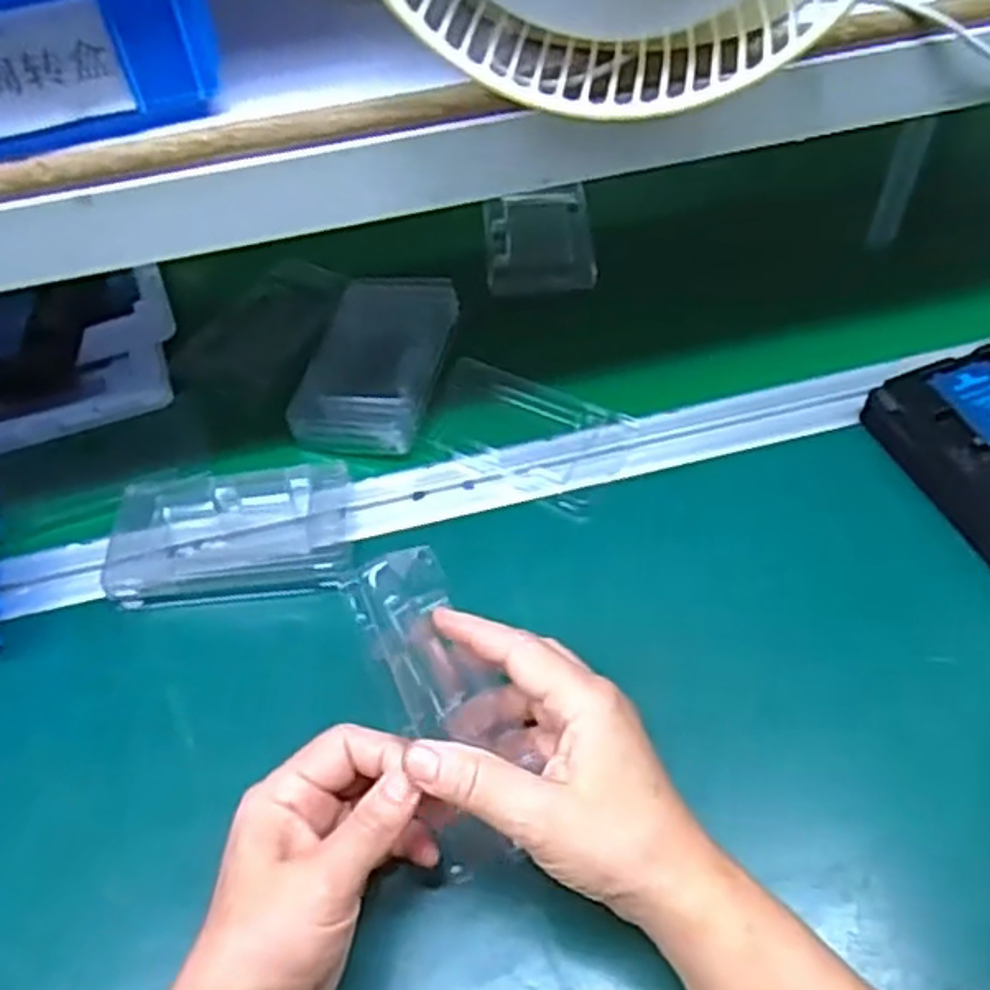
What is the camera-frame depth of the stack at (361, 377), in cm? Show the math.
Edge pixels: (401, 277), (340, 453)
Physical size across the view: about 11.6 cm
Size in the image = sqrt((401 - 340)^2 + (453 - 277)^2) = 186 px
Focal length: about 940 px
Depth = focal length * physical size / size in the image = 940 * 11.6 / 186 = 58.6 cm
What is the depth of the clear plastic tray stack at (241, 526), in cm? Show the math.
Edge pixels: (106, 550), (346, 528)
Physical size across the view: about 13.3 cm
Size in the image = sqrt((346 - 106)^2 + (550 - 528)^2) = 241 px
Depth = focal length * physical size / size in the image = 940 * 13.3 / 241 = 51.9 cm
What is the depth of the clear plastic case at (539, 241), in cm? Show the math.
Edge pixels: (484, 241), (593, 241)
Physical size across the view: about 7.8 cm
Size in the image = 593 - 484 = 109 px
Depth = focal length * physical size / size in the image = 940 * 7.8 / 109 = 67.3 cm
